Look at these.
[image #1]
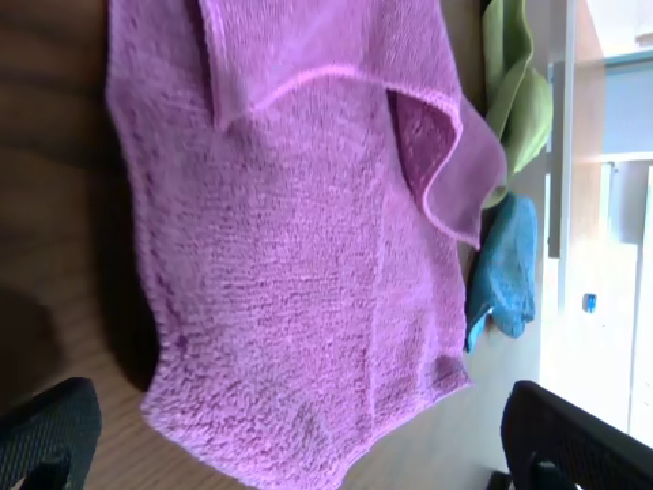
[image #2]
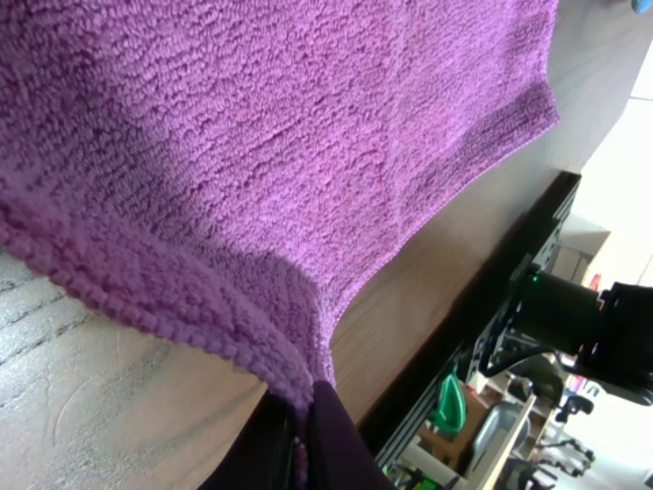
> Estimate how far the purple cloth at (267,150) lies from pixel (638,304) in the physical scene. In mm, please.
About 364 mm apart.
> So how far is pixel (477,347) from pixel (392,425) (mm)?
Estimated: 101 mm.
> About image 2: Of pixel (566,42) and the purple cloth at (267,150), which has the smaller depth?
The purple cloth at (267,150) is the nearer one.
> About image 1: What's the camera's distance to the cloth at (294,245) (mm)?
I'd estimate 176 mm.
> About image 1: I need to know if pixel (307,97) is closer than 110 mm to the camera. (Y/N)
N.
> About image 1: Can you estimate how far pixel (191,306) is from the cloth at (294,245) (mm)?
Just about 64 mm.
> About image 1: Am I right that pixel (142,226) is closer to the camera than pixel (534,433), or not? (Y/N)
N.
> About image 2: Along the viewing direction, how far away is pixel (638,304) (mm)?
The camera is 363 mm from pixel (638,304).
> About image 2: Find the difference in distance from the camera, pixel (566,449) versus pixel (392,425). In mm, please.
Pixel (566,449) is 3761 mm farther back.
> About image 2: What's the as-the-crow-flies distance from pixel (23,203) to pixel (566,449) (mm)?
About 4916 mm, straight-line.
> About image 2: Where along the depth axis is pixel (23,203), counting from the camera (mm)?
Estimated at 75 mm.
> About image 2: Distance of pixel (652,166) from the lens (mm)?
That's 3476 mm.
